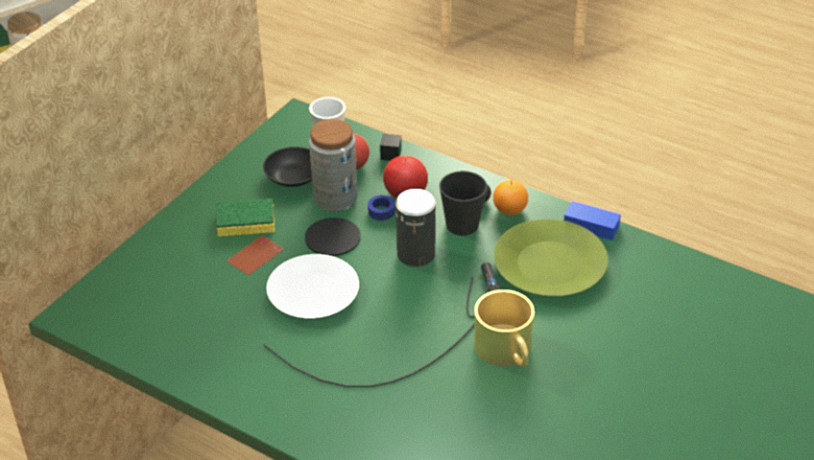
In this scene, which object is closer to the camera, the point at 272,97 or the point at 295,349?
the point at 295,349

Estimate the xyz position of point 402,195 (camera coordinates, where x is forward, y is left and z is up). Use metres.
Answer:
(2.253, 0.007, 0.056)

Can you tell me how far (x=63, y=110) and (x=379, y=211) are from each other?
1.839ft

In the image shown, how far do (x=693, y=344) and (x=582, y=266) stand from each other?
0.785 feet

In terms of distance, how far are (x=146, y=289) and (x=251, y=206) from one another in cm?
24.5

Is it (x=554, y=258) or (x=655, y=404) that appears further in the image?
(x=554, y=258)

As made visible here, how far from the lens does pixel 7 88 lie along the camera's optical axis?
209.4cm

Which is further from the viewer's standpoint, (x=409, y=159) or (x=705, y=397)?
(x=409, y=159)

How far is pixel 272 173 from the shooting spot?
2479 mm

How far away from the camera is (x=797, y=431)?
2.023 m

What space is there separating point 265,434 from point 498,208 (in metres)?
0.615

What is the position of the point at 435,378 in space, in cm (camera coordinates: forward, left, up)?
(211.2, -4.4, -23.0)

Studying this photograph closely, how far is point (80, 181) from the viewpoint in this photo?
2.326 meters

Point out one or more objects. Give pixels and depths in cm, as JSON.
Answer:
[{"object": "bowl", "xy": [289, 167], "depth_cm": 250.3}, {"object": "card", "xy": [254, 255], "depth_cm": 232.7}]

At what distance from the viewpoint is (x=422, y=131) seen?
364.6 centimetres

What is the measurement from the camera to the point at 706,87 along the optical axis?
378.3cm

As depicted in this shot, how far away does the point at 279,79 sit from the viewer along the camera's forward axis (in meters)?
3.837

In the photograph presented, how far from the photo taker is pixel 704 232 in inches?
131.04
